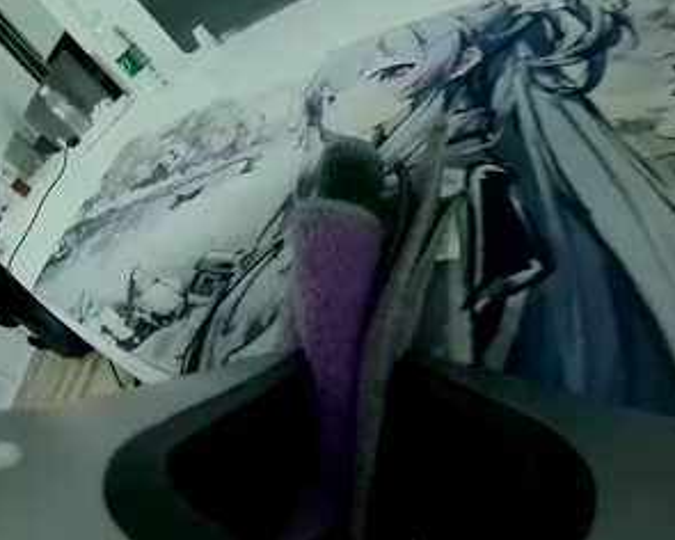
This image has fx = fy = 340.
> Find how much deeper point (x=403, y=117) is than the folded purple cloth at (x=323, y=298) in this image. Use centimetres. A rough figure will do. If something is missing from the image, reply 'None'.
9
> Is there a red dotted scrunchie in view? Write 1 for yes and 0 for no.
0
